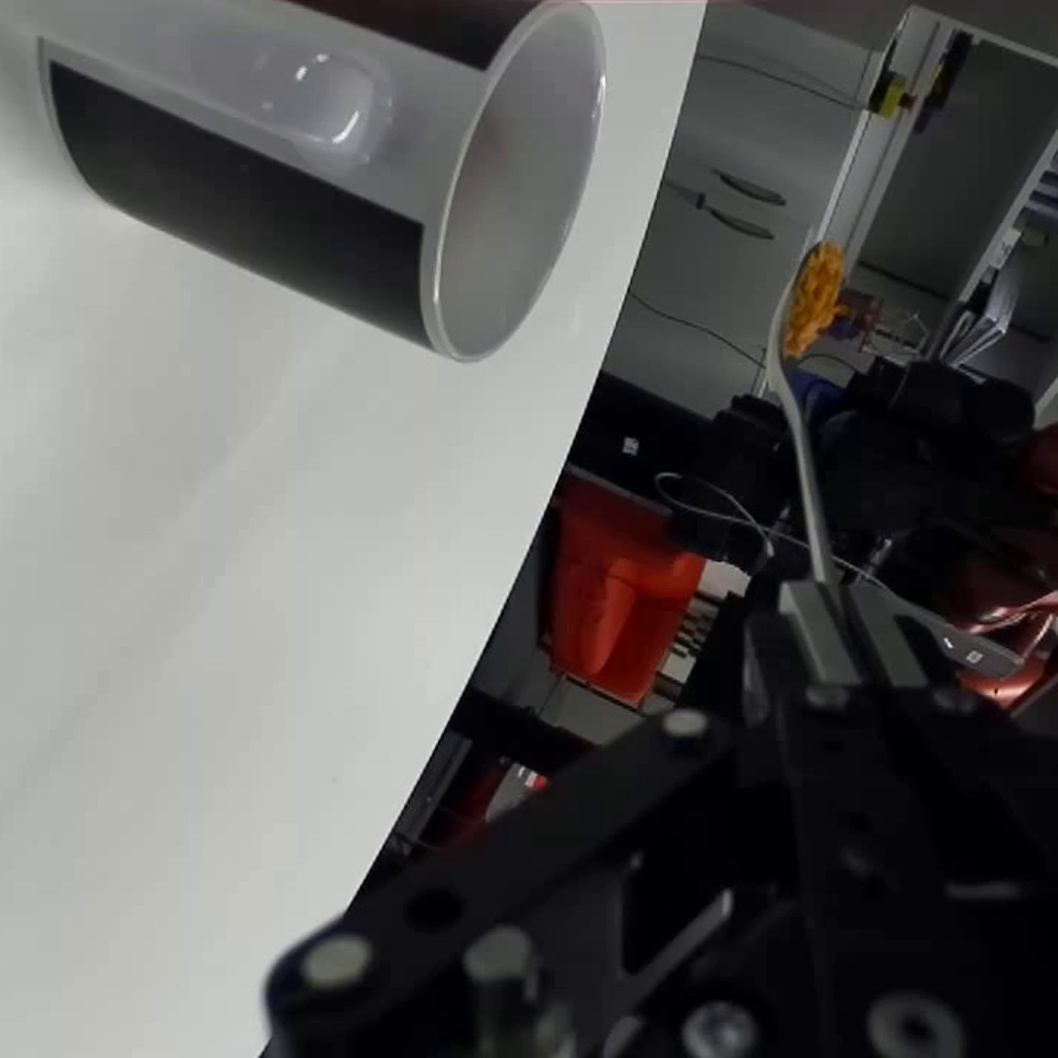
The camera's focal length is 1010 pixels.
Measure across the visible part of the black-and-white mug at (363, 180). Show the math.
Real span ≈ 12.4 cm
Opposite edges: (85, 180), (585, 180)
Span in the image = 585 - 85 = 500 px
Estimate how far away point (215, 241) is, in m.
0.240
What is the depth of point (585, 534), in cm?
427.8
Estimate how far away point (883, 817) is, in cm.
9.6
